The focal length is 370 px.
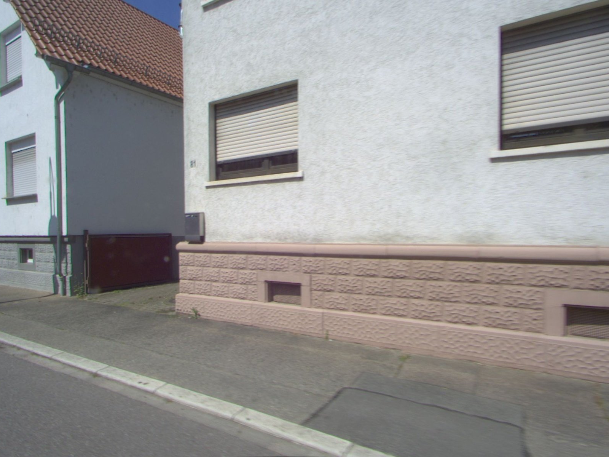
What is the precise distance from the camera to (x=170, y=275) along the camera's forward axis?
1053cm

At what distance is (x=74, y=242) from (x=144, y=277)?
202 cm

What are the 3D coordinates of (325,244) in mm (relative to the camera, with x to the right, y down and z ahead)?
(280, 214, 5154)

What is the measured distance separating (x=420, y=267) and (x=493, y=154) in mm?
1411

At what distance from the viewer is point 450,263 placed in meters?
4.37

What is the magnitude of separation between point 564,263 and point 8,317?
839 cm

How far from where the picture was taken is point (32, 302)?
7624 millimetres

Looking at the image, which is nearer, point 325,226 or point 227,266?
point 325,226

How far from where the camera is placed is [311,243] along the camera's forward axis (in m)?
5.26

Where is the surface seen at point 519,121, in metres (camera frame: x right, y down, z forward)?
(2.33, -1.11, 4.24)

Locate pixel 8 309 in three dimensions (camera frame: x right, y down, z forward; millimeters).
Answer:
(-5823, 1532, 6977)

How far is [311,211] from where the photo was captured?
5.30m

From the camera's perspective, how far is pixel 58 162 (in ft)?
27.3

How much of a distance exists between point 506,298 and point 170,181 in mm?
9211

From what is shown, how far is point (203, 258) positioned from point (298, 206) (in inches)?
77.4

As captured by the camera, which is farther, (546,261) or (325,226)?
(325,226)

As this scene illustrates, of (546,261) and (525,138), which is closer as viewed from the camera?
(546,261)

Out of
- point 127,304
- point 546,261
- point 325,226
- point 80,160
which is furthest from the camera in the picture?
point 80,160

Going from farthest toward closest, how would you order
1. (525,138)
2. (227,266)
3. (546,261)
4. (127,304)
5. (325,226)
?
(127,304), (227,266), (325,226), (525,138), (546,261)

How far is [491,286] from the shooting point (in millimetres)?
4174

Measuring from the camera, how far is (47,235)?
8872mm

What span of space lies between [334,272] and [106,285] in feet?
21.7

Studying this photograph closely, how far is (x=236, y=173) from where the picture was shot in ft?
20.3
